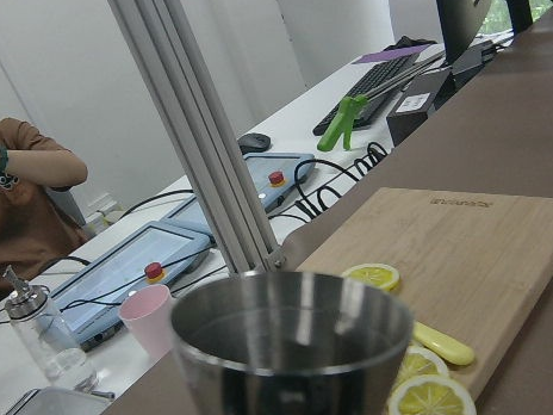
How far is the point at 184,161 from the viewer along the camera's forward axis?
22.69 inches

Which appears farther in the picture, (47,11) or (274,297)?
(47,11)

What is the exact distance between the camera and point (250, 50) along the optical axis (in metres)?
2.668

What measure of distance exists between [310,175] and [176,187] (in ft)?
1.271

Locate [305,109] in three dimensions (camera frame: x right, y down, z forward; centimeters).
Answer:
(8.2, -28.0, 158.0)

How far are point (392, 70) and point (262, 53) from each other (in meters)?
1.251

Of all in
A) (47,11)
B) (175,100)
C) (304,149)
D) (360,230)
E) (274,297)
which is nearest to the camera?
(274,297)

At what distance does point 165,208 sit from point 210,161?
70.4 centimetres

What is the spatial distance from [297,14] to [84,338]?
2.028 meters

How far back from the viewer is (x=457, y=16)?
3.447 feet

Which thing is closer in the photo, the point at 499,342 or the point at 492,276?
the point at 499,342

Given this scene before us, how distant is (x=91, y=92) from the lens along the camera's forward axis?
2568mm

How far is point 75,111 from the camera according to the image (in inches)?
99.19

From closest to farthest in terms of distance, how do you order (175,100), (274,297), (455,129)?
(274,297) → (175,100) → (455,129)

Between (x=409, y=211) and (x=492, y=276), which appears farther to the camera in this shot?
(x=409, y=211)

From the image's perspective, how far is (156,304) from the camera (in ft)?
2.568

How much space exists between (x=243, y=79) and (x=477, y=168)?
2.201 metres

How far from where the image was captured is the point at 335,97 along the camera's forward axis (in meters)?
1.583

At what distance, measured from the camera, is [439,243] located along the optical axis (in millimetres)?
578

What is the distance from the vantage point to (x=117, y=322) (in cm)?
86.2

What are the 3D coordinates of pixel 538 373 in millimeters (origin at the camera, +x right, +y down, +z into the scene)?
(192, 122, 423)

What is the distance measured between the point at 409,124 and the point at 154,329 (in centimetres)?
63.6

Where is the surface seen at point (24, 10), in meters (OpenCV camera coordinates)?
(-1.090, -0.855, 2.317)
